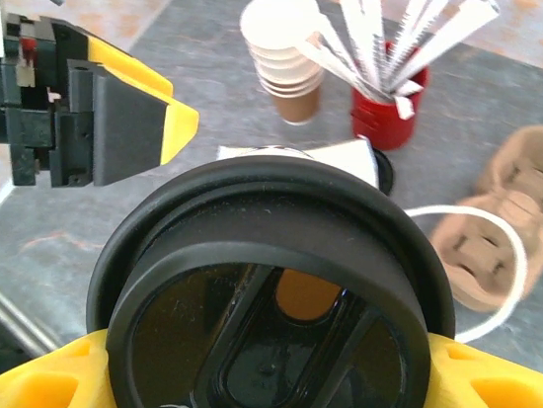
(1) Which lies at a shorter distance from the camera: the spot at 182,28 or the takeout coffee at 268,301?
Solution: takeout coffee at 268,301
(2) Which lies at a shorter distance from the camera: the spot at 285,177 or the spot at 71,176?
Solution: spot at 285,177
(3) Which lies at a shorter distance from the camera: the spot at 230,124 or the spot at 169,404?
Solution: spot at 169,404
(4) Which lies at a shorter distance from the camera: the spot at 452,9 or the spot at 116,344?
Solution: spot at 116,344
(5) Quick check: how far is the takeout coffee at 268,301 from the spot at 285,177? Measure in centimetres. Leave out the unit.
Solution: 2.6
